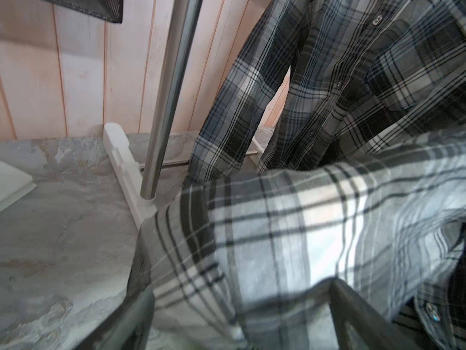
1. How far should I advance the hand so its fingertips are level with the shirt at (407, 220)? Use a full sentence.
Looking down the gripper's axis, the fingertips are behind the shirt at (407, 220) by 2.1 cm.
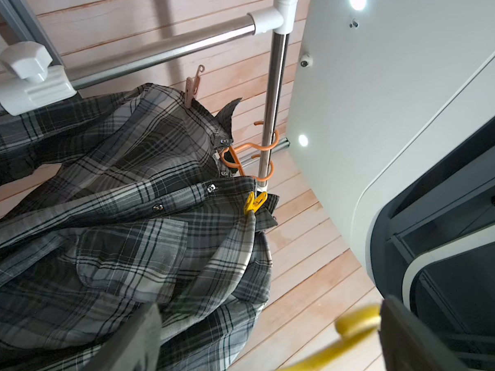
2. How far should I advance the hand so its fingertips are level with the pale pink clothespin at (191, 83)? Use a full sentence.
Looking down the gripper's axis, the fingertips are behind the pale pink clothespin at (191, 83) by 41.8 cm.
